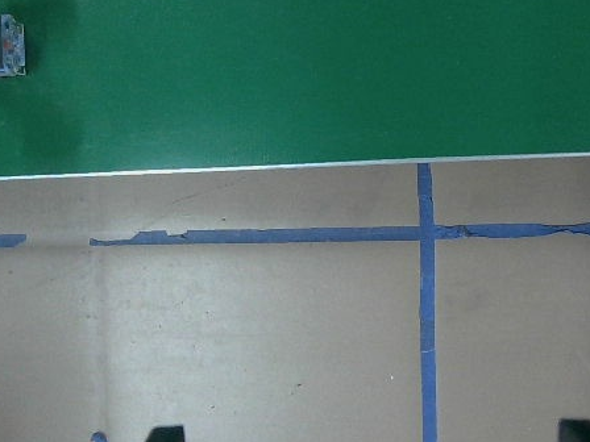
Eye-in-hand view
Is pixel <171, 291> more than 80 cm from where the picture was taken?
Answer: no
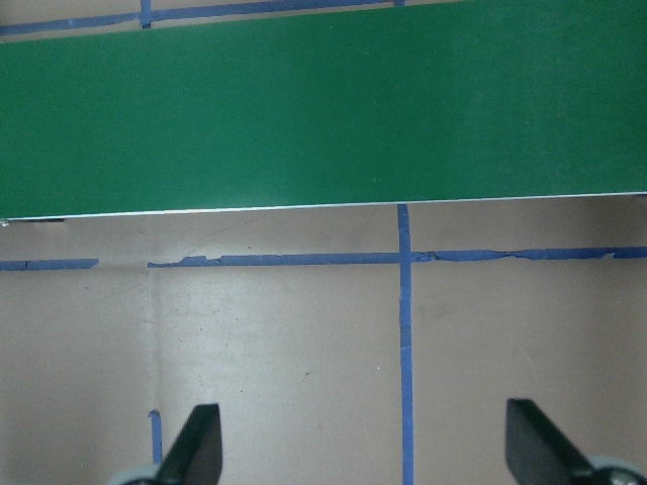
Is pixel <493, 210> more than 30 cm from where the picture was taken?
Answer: yes
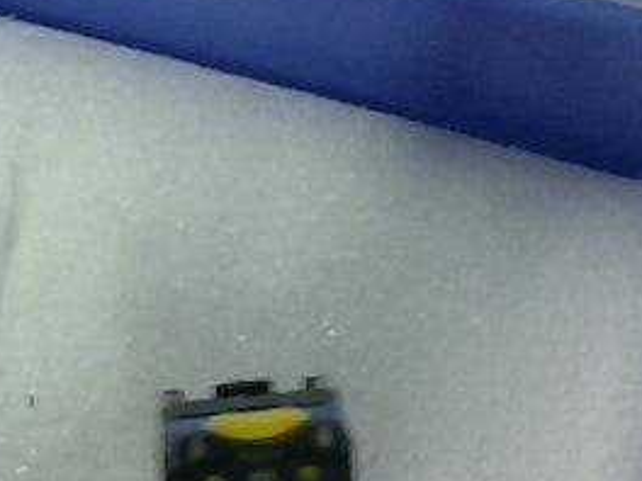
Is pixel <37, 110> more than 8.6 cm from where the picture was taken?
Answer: yes
